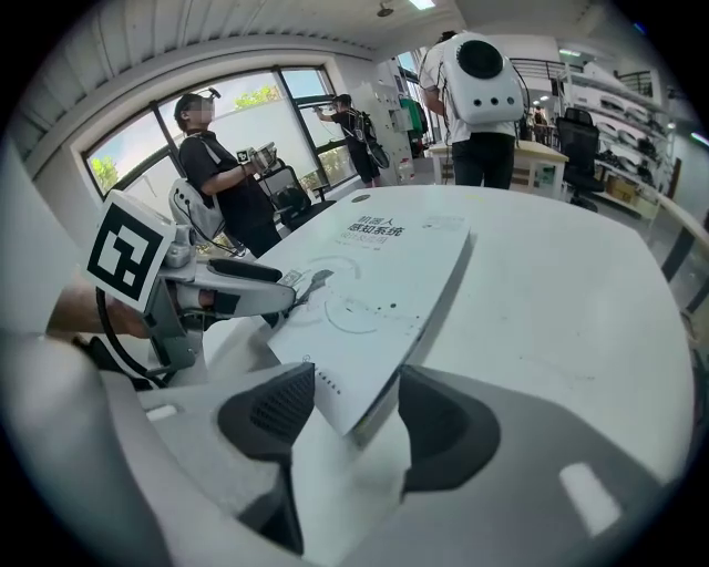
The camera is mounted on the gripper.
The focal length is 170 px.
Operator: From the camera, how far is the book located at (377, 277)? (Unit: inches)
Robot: 5.7 inches
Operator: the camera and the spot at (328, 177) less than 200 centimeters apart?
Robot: no
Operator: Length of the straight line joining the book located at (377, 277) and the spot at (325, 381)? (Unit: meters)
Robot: 0.094 meters
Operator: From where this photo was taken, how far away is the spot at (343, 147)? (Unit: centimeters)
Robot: 249.4 centimeters
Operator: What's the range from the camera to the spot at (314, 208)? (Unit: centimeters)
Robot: 176.9 centimeters
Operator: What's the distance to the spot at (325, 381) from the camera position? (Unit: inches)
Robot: 4.3 inches
